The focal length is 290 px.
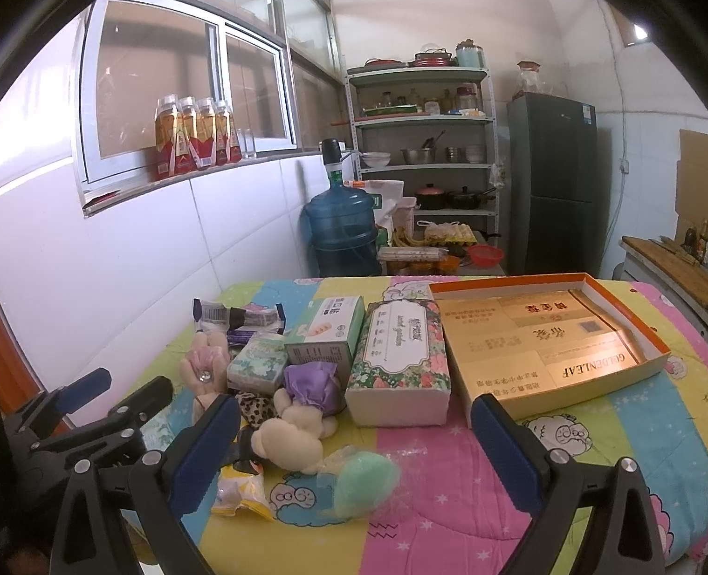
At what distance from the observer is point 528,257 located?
1.734 metres

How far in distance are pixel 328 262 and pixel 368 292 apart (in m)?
0.678

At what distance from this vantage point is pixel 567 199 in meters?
1.484

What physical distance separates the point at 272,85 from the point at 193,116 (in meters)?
0.762

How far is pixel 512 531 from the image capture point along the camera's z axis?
12.2 centimetres

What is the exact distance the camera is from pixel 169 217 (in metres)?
0.456

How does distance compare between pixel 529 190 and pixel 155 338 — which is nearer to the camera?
pixel 155 338

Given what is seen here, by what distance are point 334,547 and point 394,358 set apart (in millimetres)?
164

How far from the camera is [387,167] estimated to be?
1.905 meters

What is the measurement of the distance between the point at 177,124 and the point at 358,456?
2.060 feet

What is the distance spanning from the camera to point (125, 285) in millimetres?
357

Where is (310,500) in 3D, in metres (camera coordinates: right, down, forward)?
(-0.036, 0.167, 0.178)

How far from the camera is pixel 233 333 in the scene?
315 mm

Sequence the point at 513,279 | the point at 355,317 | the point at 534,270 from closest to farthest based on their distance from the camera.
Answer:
1. the point at 355,317
2. the point at 513,279
3. the point at 534,270

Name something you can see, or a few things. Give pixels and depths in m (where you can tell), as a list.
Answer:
- green sponge [363,483]: 0.159 m
- gold box tray [650,365]

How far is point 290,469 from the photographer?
19.6 cm

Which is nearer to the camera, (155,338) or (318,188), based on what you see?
(155,338)

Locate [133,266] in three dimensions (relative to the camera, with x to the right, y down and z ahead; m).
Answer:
(-0.369, -0.044, 0.374)
